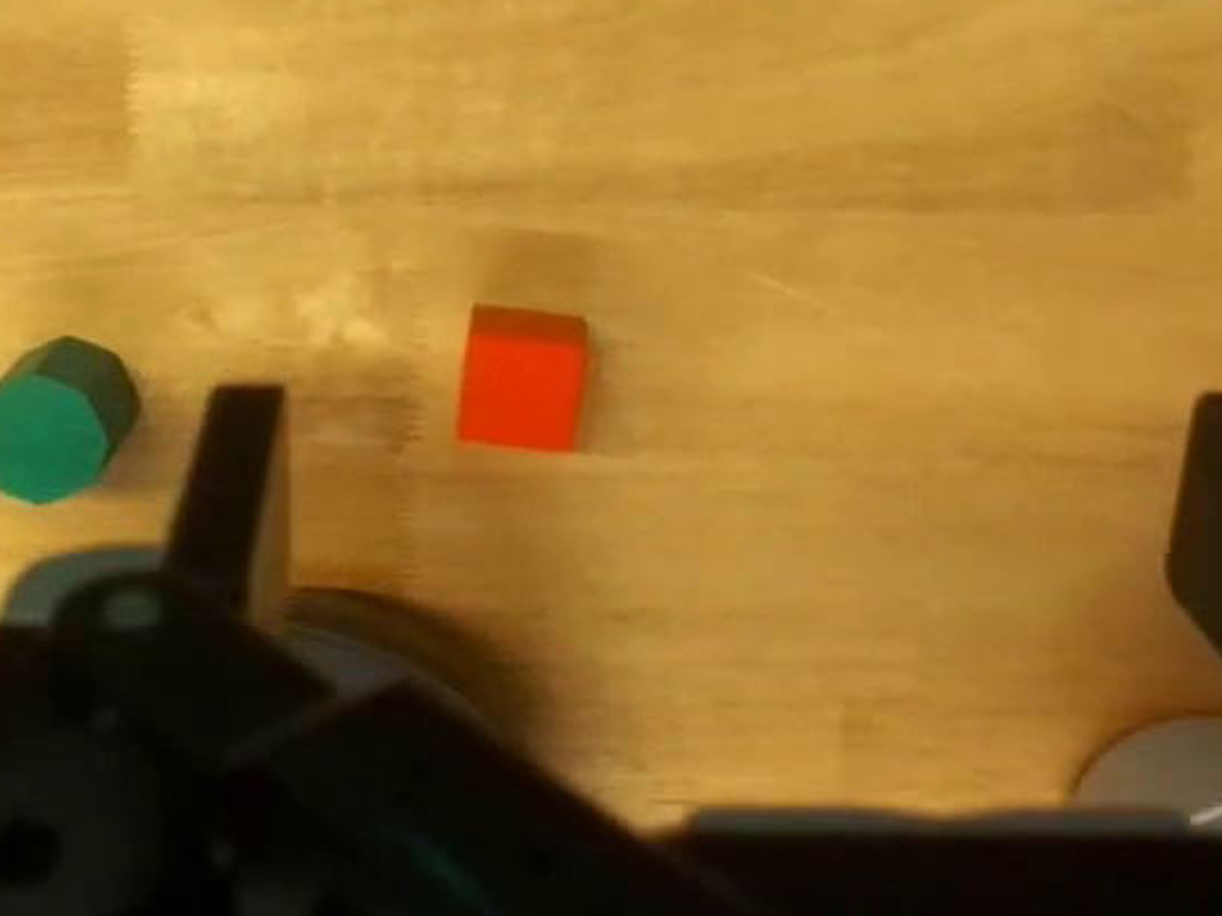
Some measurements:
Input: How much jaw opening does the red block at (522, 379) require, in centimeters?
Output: 3 centimeters.
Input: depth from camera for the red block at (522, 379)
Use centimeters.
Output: 46 centimeters.
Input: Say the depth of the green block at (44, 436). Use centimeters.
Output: 47 centimeters.
